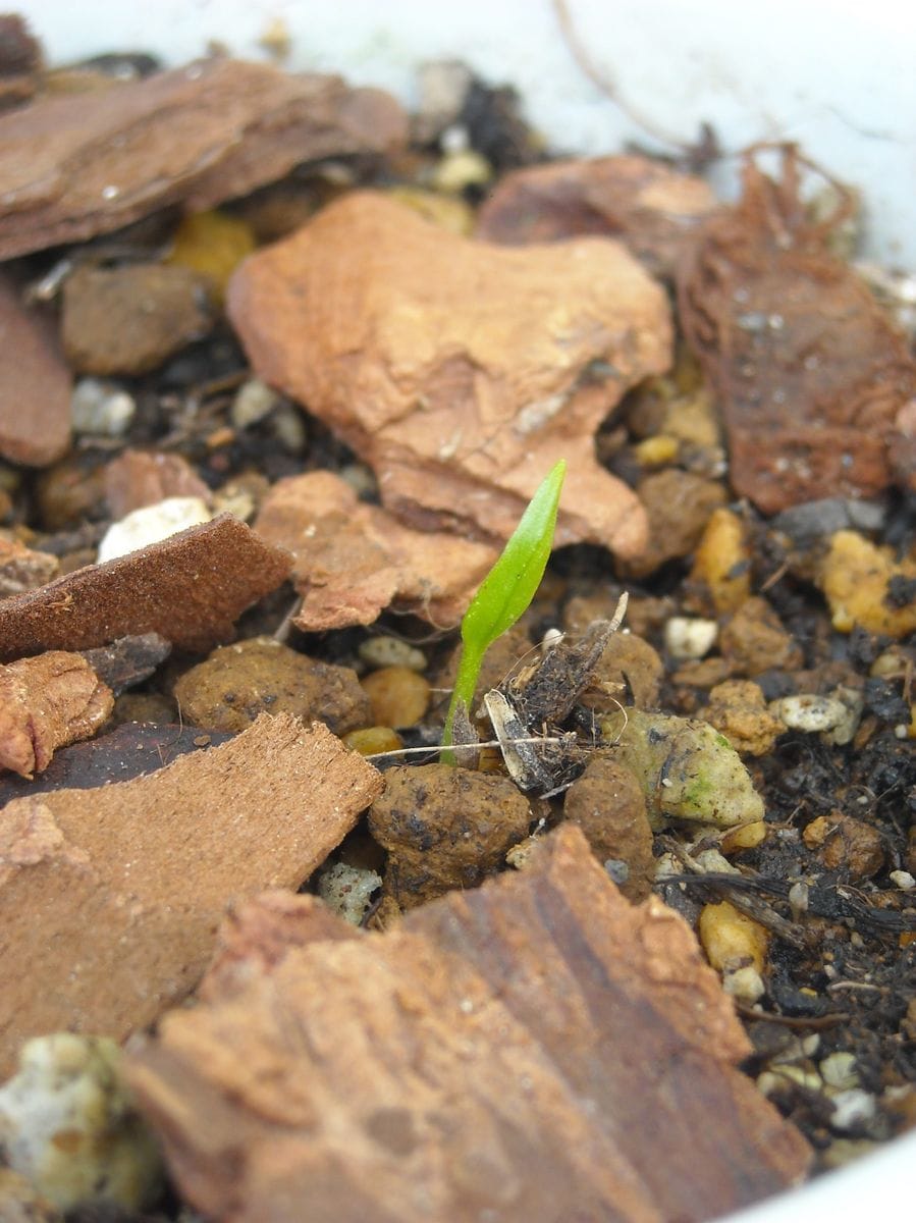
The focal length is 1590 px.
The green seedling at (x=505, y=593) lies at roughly 11.0 cm from the camera.
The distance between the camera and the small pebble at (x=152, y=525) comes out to 12.9 cm.
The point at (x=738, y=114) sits 15.4 cm from the camera.
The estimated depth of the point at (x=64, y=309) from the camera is 14.0 cm.
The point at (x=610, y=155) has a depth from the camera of 16.2 cm.
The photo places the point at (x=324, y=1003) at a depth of 8.9 cm.
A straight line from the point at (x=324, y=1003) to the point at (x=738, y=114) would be 10.2 cm long.
